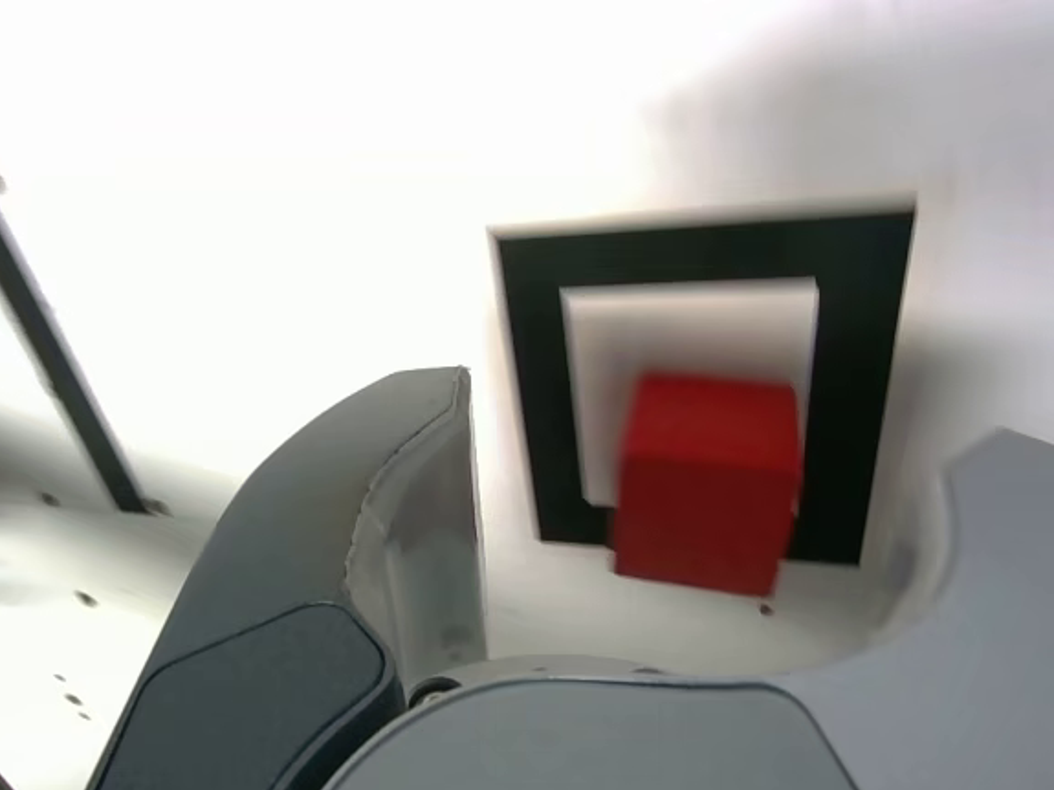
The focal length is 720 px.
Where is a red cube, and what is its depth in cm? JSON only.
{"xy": [710, 468], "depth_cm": 16.6}
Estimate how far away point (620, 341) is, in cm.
19.4
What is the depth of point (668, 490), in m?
0.17
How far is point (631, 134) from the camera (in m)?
0.17
